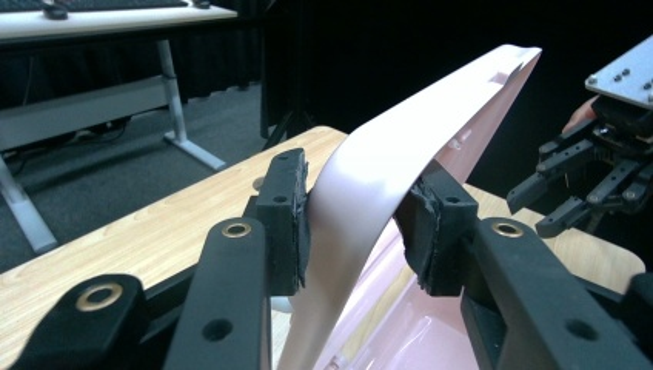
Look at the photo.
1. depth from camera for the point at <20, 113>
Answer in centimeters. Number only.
127.7
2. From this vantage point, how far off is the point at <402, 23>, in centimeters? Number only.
113.4
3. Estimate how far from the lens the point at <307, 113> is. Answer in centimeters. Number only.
164.4
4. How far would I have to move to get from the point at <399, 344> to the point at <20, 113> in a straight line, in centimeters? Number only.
162.4
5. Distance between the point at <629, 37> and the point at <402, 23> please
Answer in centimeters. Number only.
60.8
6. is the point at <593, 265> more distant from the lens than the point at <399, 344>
yes
